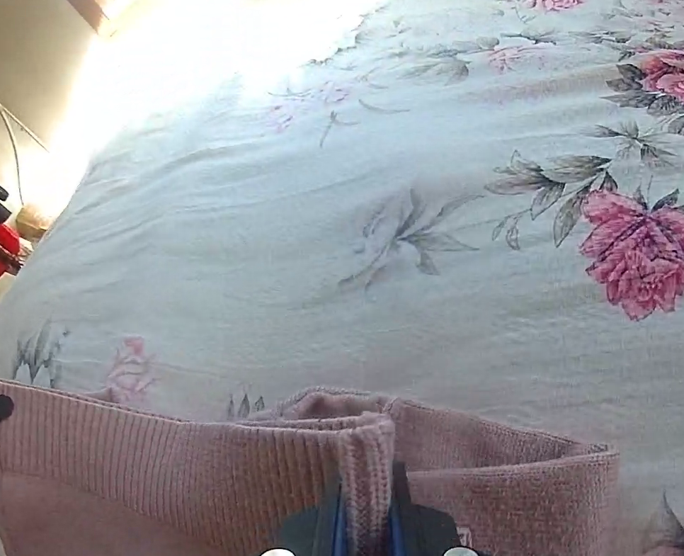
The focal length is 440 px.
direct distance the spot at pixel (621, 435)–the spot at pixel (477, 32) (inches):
20.5
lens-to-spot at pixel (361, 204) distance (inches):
13.7
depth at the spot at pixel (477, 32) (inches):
19.3
